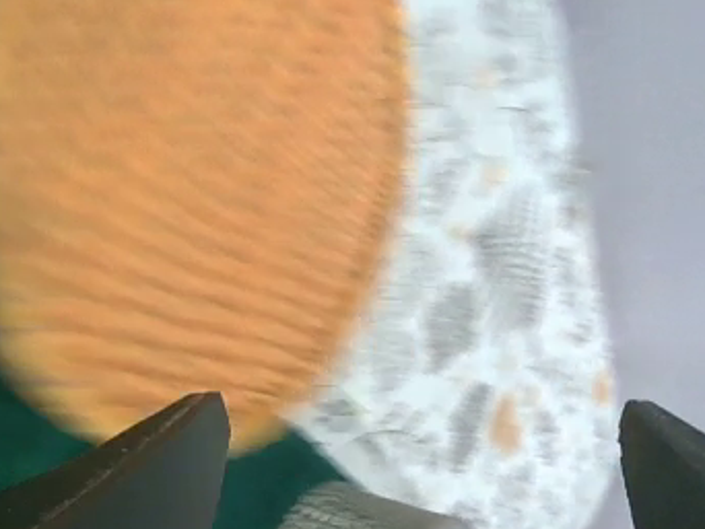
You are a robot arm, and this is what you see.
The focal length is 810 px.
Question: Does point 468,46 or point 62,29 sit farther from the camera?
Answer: Point 468,46

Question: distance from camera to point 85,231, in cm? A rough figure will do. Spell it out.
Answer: Twenty centimetres

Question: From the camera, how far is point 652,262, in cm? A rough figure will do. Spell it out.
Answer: Sixty-nine centimetres

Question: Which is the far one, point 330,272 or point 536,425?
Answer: Point 536,425

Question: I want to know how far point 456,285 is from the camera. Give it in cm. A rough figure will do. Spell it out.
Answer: Forty-three centimetres

